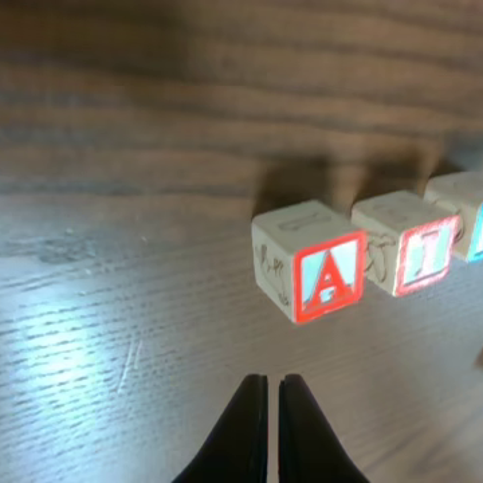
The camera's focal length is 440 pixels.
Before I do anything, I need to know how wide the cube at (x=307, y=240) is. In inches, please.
Close to 1.6 in.
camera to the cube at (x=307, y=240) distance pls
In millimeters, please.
143 mm or so.
